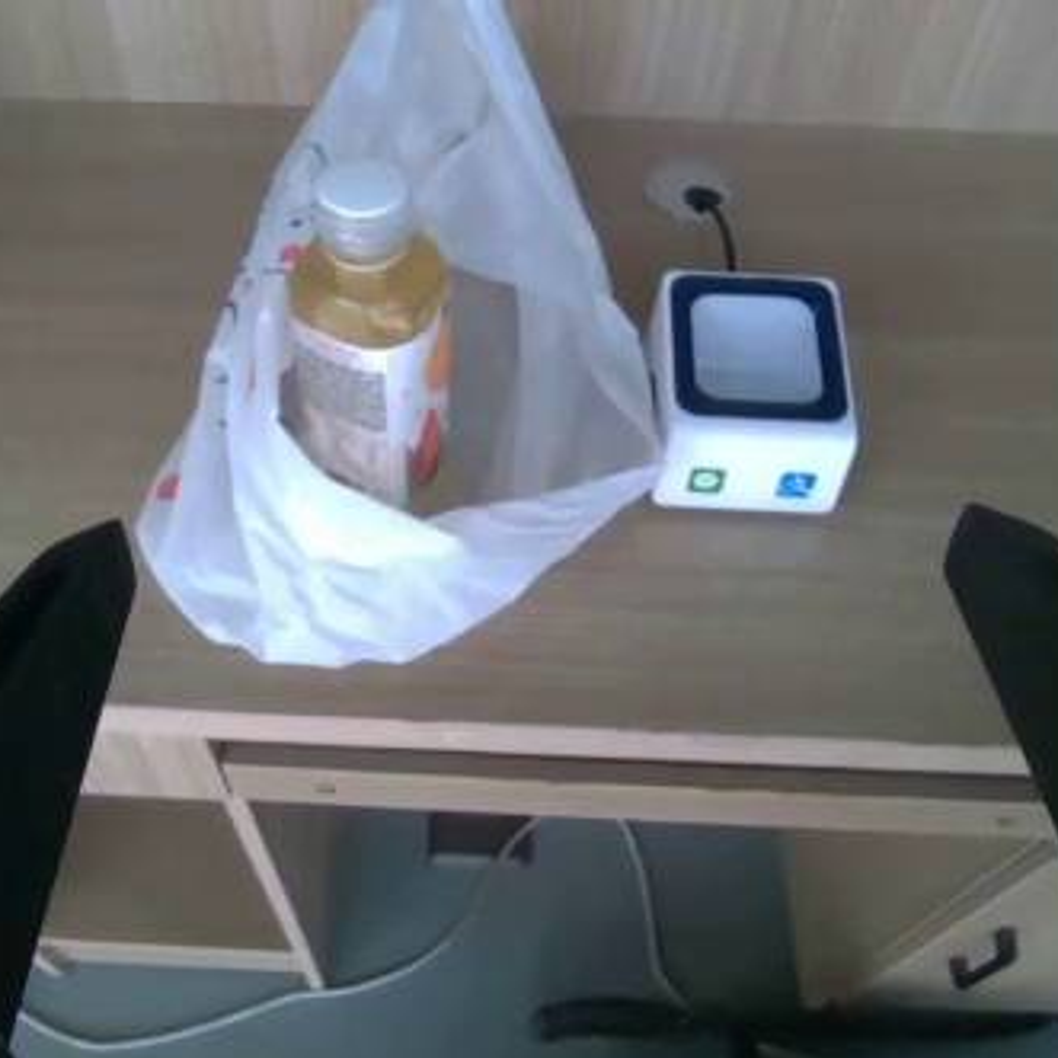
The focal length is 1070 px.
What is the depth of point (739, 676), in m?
0.47
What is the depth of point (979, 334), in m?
0.59
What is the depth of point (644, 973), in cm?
106.8
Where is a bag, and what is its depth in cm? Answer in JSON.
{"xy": [327, 580], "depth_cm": 41.4}
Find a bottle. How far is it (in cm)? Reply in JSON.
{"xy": [369, 276], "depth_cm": 40.6}
